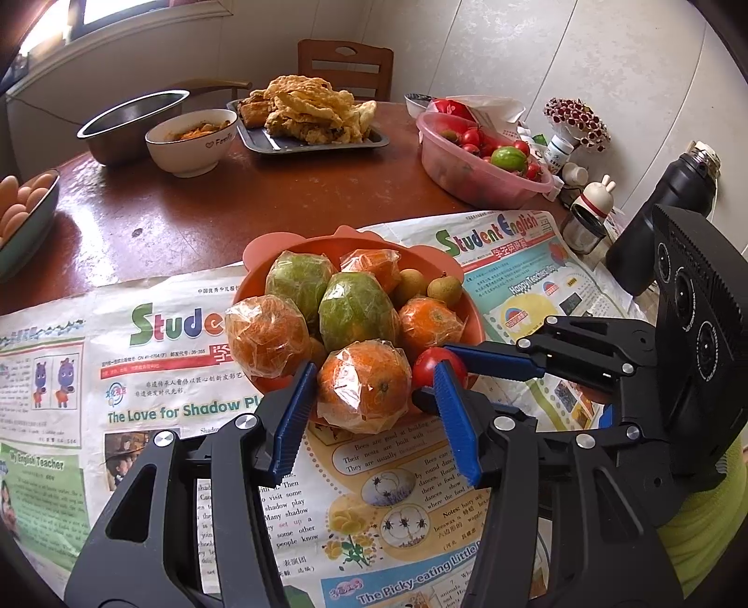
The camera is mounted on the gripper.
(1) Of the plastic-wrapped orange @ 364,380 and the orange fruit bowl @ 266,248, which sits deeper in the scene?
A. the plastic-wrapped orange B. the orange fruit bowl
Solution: B
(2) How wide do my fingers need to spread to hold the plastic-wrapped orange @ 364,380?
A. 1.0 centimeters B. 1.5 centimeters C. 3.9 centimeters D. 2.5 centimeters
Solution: C
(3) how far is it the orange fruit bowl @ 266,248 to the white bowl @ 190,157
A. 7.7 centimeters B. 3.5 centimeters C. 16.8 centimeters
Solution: C
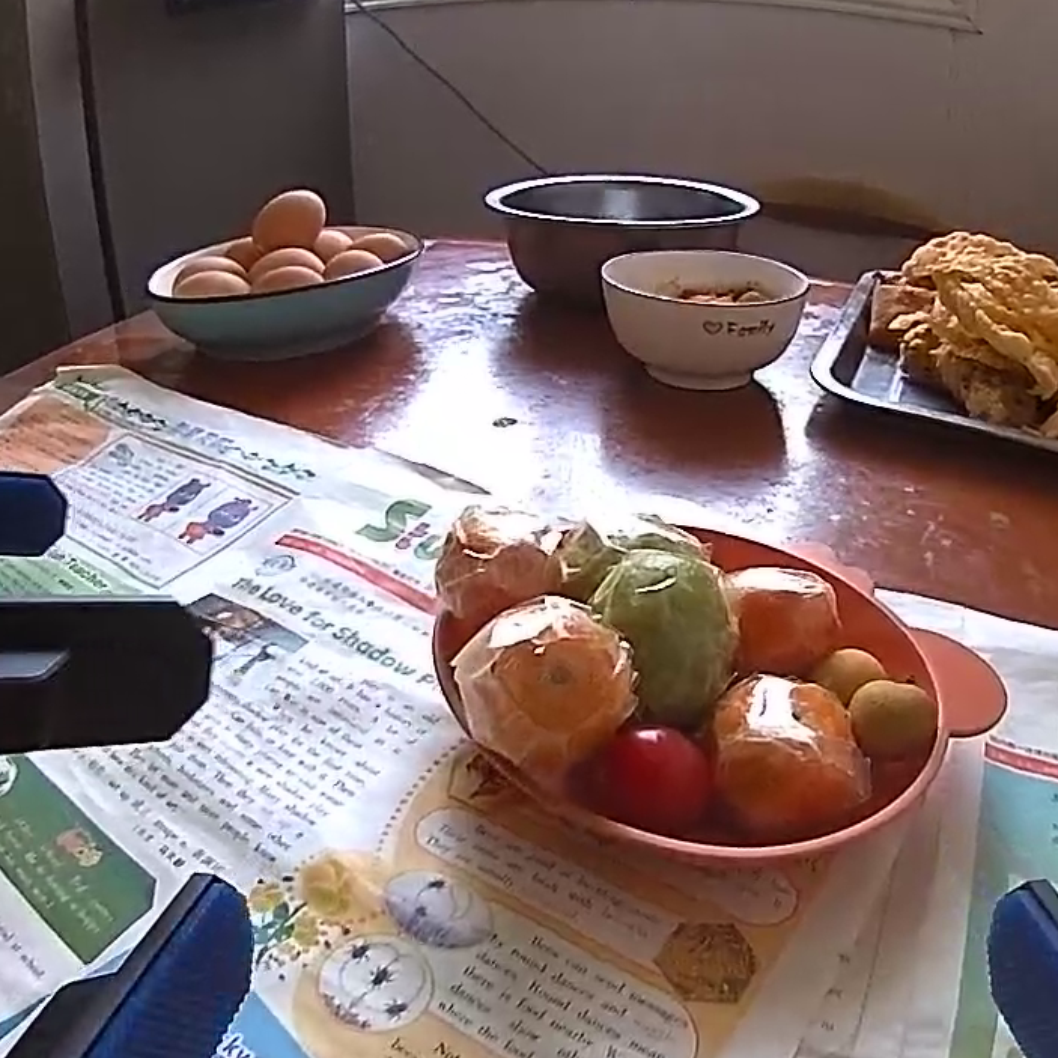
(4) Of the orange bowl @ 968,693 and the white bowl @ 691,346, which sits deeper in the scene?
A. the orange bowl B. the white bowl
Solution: B
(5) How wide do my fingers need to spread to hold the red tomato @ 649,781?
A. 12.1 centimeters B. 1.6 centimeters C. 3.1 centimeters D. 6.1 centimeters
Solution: C
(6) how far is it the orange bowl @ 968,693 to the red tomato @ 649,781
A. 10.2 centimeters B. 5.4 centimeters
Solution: A
